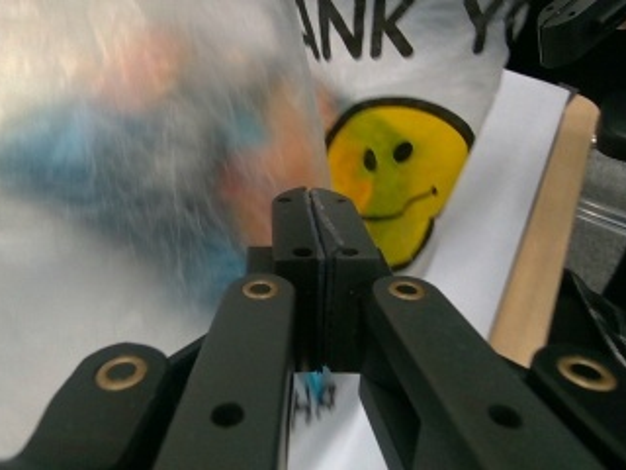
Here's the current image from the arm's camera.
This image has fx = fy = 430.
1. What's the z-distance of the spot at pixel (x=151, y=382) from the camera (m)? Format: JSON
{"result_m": 0.057}
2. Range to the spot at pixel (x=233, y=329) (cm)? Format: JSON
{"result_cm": 6.6}
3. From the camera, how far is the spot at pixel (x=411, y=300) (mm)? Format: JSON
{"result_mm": 76}
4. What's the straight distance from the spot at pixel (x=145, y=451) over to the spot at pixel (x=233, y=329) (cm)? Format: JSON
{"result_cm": 2.1}
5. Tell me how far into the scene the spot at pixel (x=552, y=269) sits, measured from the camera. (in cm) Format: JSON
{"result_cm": 28.4}
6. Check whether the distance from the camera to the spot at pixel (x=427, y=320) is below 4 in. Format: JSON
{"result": true}
